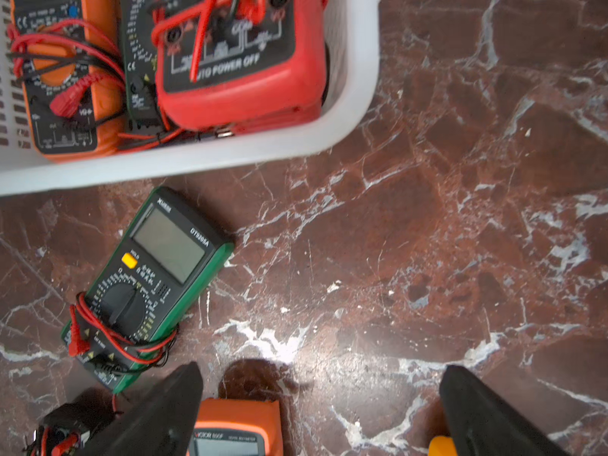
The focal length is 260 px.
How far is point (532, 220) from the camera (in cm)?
20.3
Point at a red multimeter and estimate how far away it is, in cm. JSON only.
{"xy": [252, 87], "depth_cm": 11.9}
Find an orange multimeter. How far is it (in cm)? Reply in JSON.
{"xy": [237, 428], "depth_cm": 20.8}
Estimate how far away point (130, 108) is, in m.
0.218
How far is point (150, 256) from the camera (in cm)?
23.1
